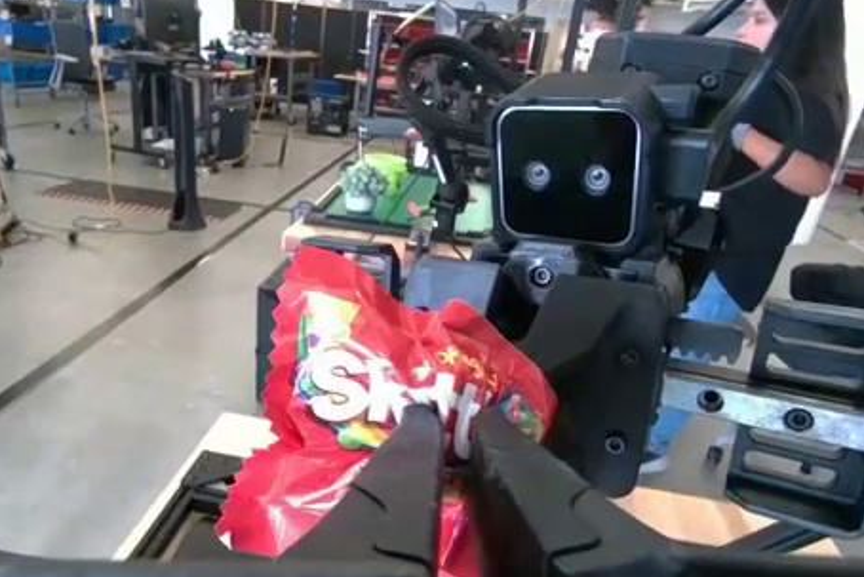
> Should the TCP slide left or right to align with the packet located at x=362, y=435? Reply in plain English.
I'm going with left.
> At what distance from the camera does the packet located at x=362, y=435 appear? A rough figure will do. Reply in plain English.
It's about 4 in away.
